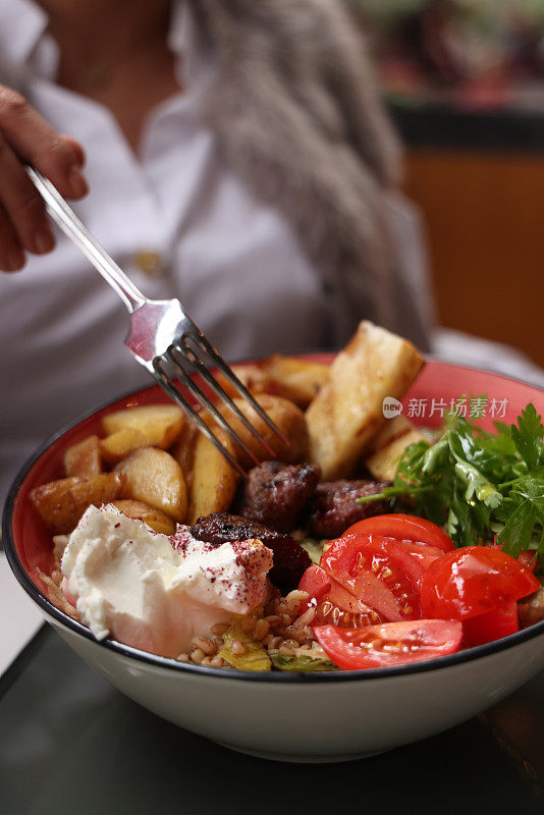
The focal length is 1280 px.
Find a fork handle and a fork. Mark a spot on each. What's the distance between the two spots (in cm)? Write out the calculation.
Fork handle: at (86, 241), depth ≈ 49.1 cm
Fork: at (164, 337), depth ≈ 48.4 cm
Offset in the image plane ≈ 4.8 cm
Depth offset = 49.1 - 48.4 = 0.7 cm
Distance = sqrt(offset in the image plane^2 + depth offset^2) = sqrt(4.8^2 + 0.7^2) = 4.9 cm
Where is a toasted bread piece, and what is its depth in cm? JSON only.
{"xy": [359, 397], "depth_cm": 50.6}
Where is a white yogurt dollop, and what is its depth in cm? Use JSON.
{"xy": [158, 582], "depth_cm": 39.7}
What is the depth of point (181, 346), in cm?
47.9
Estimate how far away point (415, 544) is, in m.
0.437
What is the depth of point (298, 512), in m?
0.477
